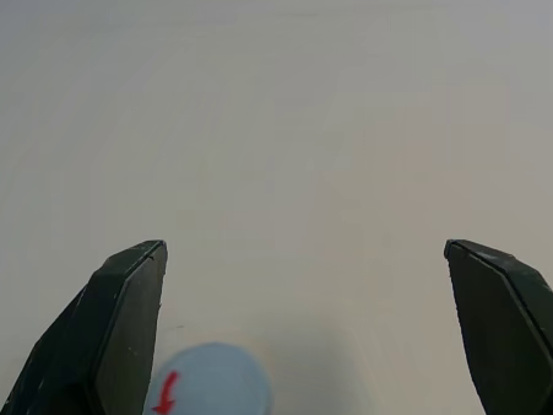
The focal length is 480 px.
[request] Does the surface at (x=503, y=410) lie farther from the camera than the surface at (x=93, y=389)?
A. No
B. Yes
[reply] B
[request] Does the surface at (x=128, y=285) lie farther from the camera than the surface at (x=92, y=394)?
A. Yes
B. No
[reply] A
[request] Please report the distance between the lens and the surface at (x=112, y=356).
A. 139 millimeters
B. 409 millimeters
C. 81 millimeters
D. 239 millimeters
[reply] C
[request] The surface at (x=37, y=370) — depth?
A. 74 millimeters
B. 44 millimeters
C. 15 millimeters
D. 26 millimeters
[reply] A
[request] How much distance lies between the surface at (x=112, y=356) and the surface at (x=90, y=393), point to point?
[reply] 9 millimeters
